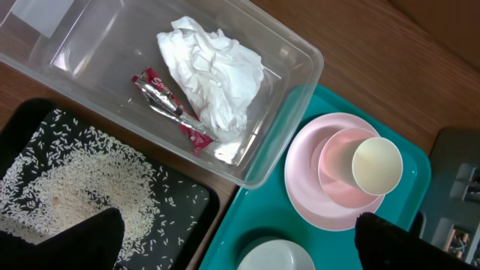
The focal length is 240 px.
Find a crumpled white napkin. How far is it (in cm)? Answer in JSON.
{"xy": [214, 75], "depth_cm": 32.0}
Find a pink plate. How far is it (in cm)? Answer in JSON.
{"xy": [300, 172], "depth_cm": 38.1}
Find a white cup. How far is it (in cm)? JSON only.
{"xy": [377, 165], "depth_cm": 32.9}
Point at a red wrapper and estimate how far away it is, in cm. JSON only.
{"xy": [168, 105], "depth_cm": 30.2}
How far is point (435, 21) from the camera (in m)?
0.420
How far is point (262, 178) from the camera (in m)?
0.275
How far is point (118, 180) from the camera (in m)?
0.336
